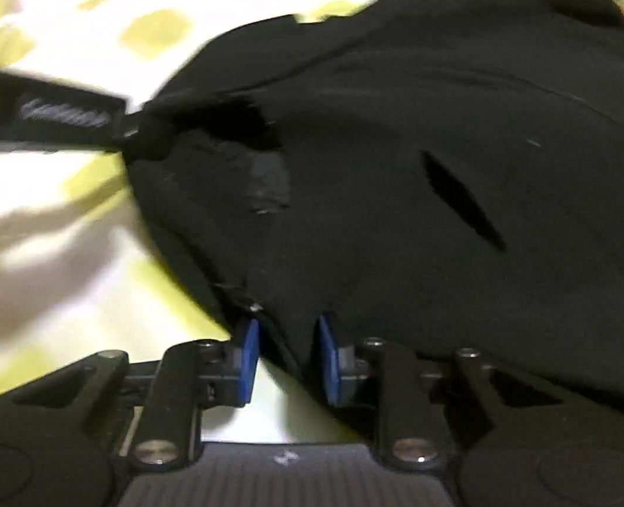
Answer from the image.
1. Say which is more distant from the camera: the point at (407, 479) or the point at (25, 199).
the point at (25, 199)
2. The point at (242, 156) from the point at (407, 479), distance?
14.6 centimeters
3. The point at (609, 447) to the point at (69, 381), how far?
9.5 centimeters
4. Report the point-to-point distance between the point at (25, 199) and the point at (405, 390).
25.2 centimeters
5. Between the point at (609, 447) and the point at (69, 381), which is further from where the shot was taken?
the point at (69, 381)
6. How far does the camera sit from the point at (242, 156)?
17.4 centimeters
